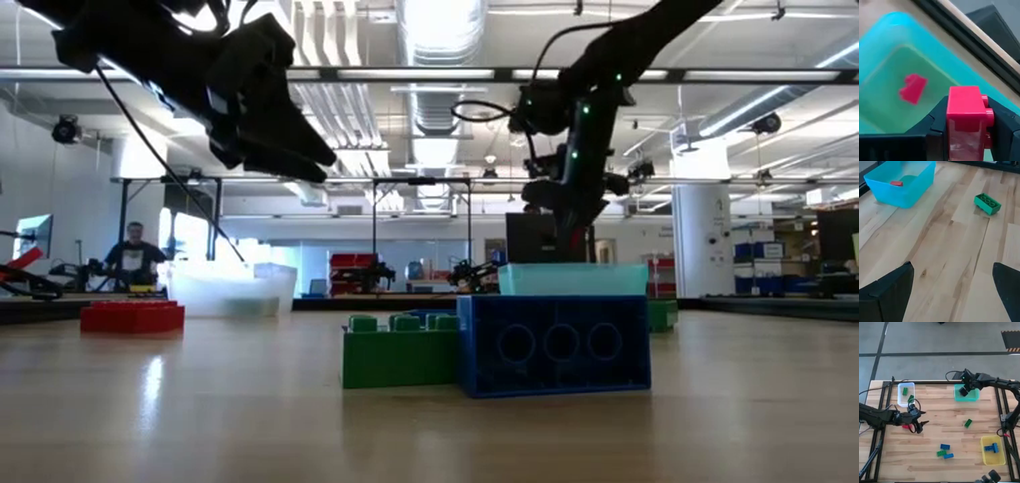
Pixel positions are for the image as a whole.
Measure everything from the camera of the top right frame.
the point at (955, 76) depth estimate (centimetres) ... 21.2
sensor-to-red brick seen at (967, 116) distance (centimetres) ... 7.0
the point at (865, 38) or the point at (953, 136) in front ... point at (953, 136)
